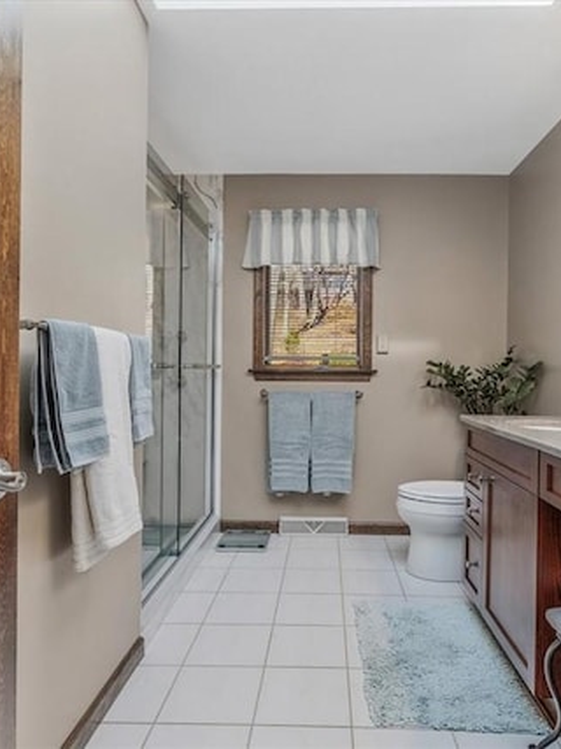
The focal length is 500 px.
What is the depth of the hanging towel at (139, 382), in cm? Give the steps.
Edge pixels: (139, 334), (142, 442)
Real size ~ 32.9 cm
Size in the image = sqrt((142 - 139)**2 + (442 - 334)**2) = 108 px
Distance = focal length * real size / size in the image = 500 * 32.9 / 108 = 152.3 cm
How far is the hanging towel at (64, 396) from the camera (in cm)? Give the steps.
Edge pixels: (58, 319), (71, 471)
Real size ~ 34.0 cm
Size in the image = sqrt((71 - 58)**2 + (471 - 319)**2) = 153 px
Distance = focal length * real size / size in the image = 500 * 34.0 / 153 = 111.1 cm
